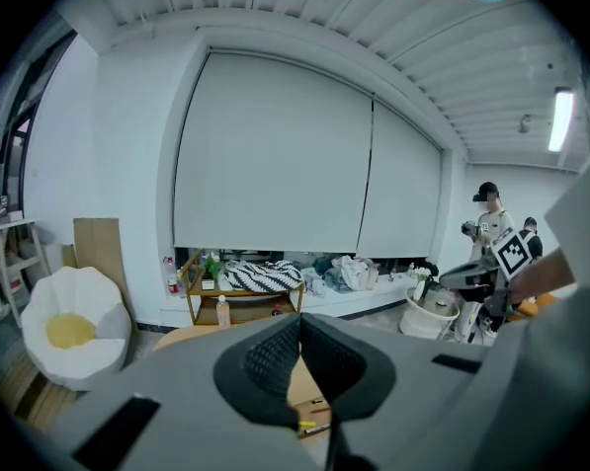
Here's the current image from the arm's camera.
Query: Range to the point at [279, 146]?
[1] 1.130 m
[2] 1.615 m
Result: 1
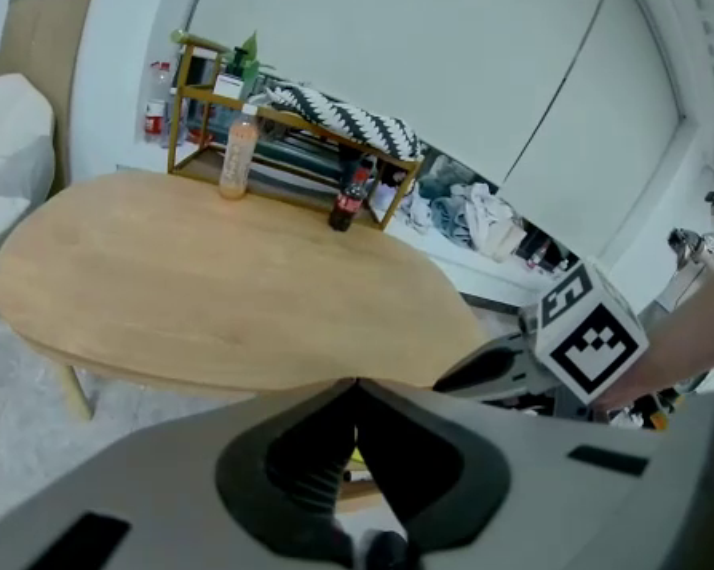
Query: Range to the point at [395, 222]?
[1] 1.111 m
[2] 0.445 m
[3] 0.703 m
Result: 1
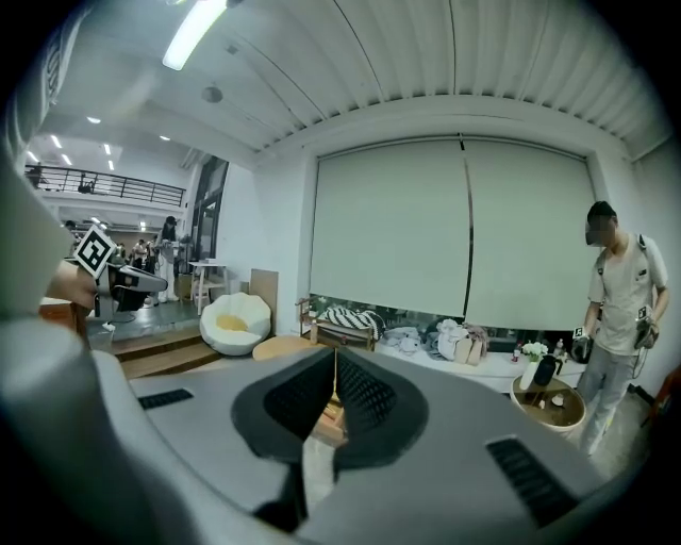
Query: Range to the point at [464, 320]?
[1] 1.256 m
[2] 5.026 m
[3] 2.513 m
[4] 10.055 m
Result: 1
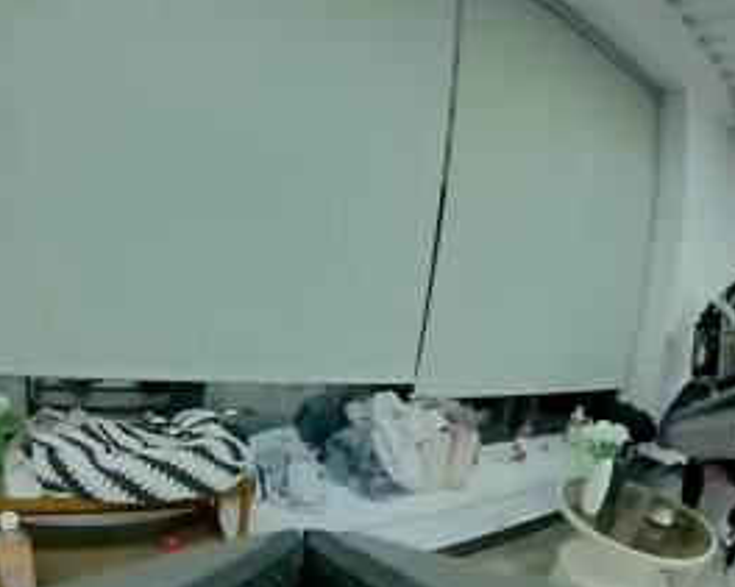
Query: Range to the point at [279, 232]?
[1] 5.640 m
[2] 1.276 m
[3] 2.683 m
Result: 2
